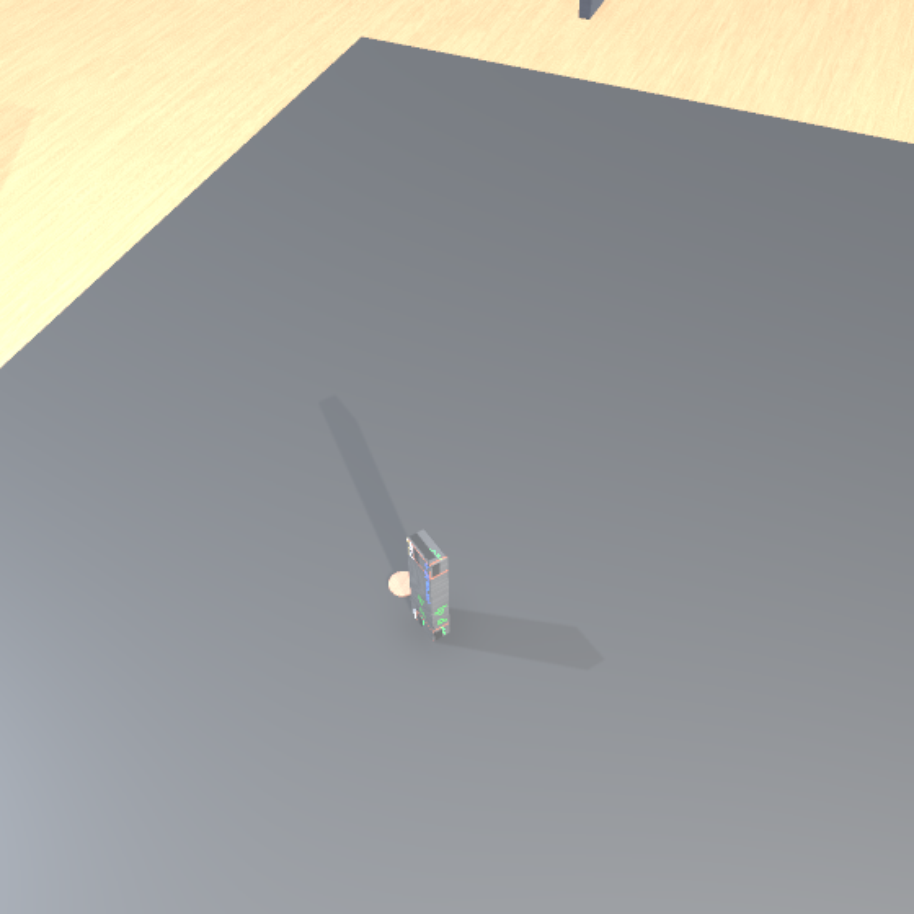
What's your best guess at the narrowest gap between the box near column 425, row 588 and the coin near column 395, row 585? 16 mm
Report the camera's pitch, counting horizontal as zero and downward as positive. 47 deg
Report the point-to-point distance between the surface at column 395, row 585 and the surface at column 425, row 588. 82 mm
